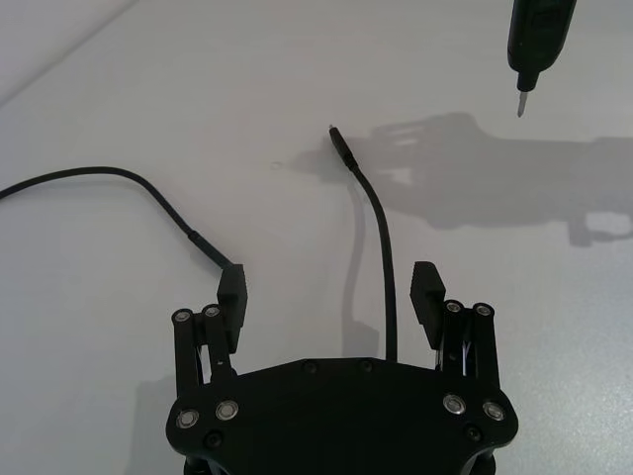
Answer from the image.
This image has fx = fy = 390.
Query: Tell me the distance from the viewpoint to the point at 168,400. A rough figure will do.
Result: 7 in
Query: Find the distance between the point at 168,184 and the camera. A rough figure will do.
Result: 10 in
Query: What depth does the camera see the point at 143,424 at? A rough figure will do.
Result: 6 in
